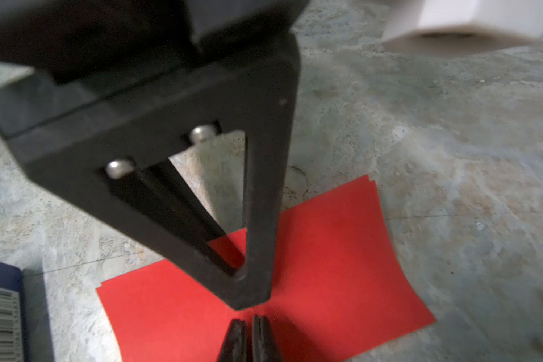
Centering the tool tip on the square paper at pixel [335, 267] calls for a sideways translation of 3.7cm right.
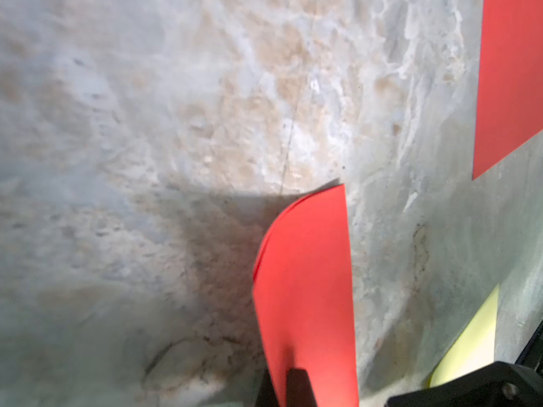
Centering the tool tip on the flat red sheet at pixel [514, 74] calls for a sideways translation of 13.5cm right.
